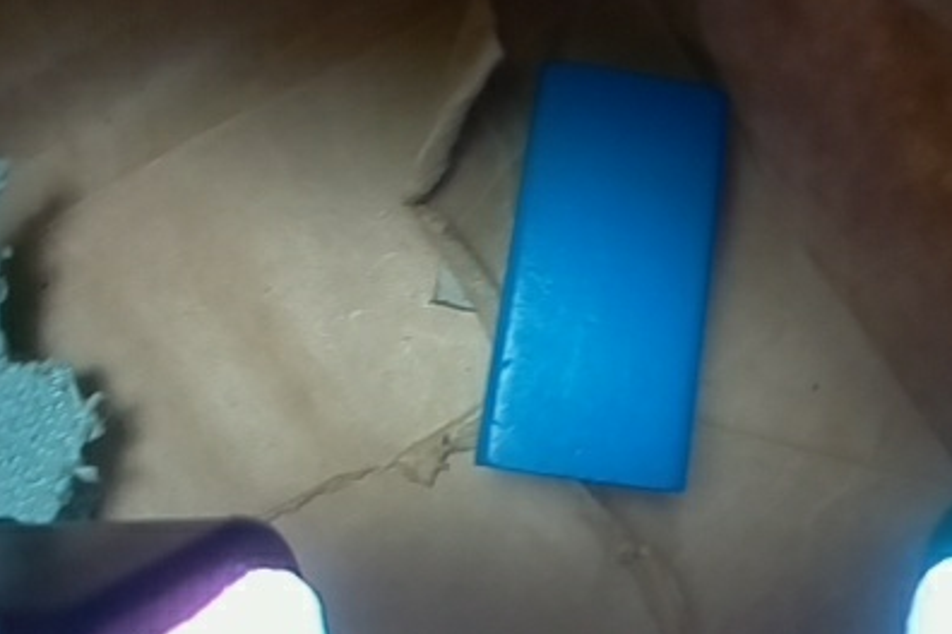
- Confirm or deny: the unmarked blue block is wider than 3 inches.
= No
